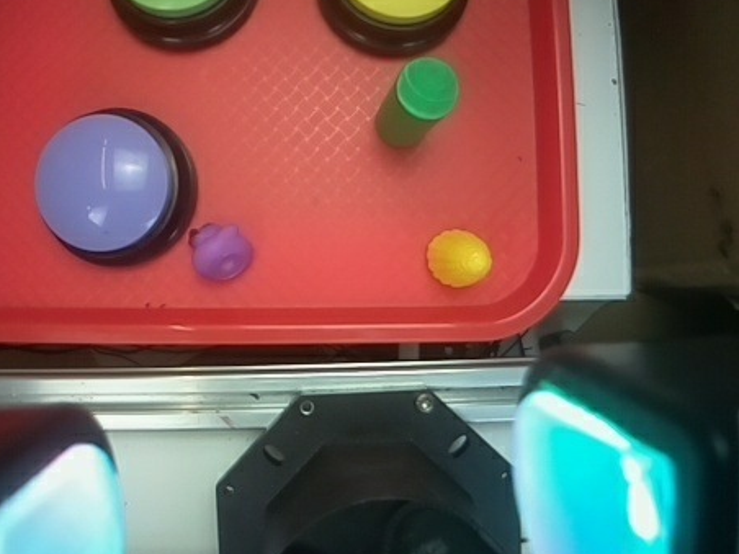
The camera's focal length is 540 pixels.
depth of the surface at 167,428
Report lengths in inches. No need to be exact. 11 inches
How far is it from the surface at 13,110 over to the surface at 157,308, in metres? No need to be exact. 0.14 metres
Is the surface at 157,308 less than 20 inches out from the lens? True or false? true
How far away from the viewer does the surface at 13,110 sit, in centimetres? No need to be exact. 28 centimetres
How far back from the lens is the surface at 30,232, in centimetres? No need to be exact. 28 centimetres
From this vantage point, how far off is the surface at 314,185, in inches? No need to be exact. 12 inches
